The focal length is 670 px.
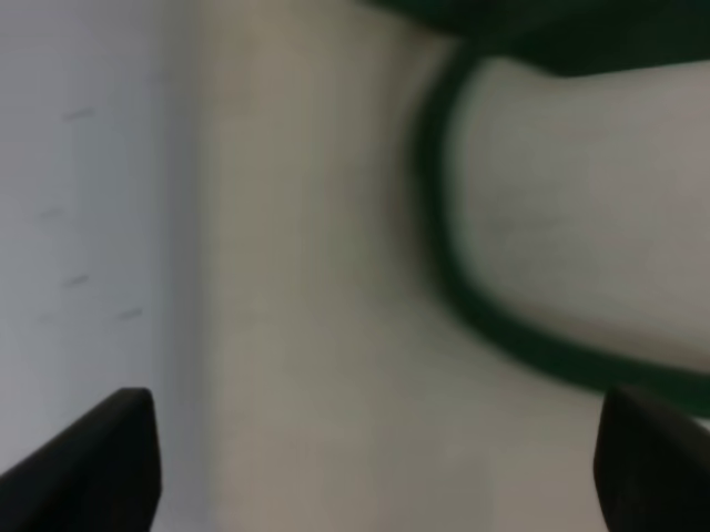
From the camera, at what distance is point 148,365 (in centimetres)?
30.1

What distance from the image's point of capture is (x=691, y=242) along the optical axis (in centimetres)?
28.4

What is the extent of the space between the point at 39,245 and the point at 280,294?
3.97 inches

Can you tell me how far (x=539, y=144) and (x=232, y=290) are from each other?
143mm

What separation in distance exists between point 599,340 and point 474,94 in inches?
4.62

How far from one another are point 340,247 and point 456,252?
1.94 inches

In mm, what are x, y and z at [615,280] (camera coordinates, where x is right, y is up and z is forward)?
(108, -5, 288)

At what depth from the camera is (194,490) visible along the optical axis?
0.32m

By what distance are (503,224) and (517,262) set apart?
0.02m

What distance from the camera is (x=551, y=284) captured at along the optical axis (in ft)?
0.94

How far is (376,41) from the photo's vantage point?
0.26 m

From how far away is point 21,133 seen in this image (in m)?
0.25

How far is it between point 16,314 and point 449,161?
0.20 meters

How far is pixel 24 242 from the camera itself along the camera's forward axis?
28.1 centimetres

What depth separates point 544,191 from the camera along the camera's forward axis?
11.01 inches

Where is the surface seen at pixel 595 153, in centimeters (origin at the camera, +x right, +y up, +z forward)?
(9.5, 4.8, 27.7)

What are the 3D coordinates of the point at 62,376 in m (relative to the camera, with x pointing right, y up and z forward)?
(-0.133, -0.047, 0.303)

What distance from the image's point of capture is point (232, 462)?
31.0cm
